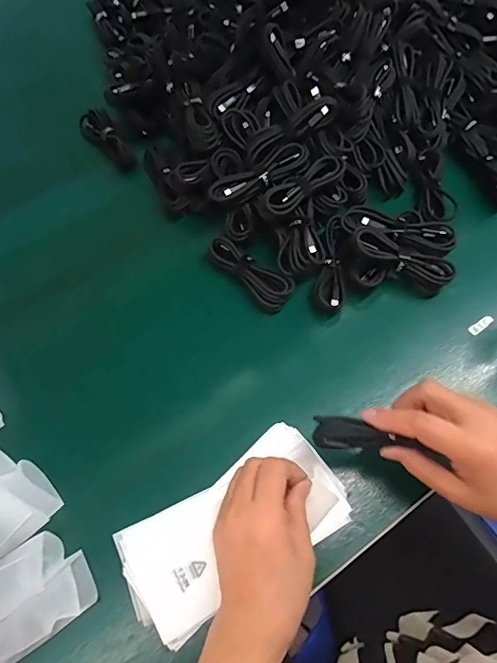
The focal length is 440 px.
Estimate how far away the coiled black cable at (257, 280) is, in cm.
46.2
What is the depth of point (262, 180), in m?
0.467
